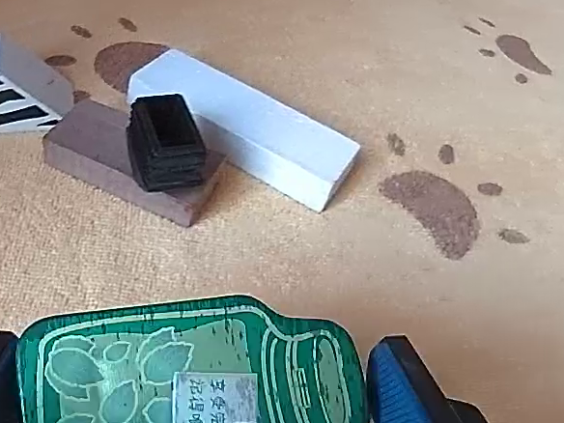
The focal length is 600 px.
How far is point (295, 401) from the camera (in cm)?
10.0
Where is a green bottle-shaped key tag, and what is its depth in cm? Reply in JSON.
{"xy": [181, 412], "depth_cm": 9.7}
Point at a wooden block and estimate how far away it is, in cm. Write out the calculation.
Position in the image: (267, 137)
Edges: (141, 68), (341, 179)
Apparent size = √((341 - 141)² + (179 - 68)²) = 229 px
True size ≈ 9.0 cm
Depth = focal length × true size / apparent size = 600 × 9.0 / 229 = 23.6 cm
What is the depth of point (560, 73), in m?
0.326
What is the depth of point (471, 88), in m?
0.292
